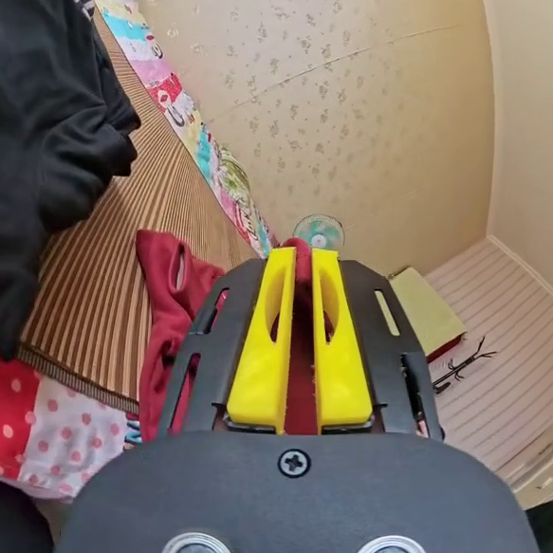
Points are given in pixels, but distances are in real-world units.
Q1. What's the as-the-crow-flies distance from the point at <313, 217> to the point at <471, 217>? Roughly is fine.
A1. approx 2.0 meters

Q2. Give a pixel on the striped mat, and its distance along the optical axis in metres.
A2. <103, 255>, 0.3 meters

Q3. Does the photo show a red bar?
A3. no

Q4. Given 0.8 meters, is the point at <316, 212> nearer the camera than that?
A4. no

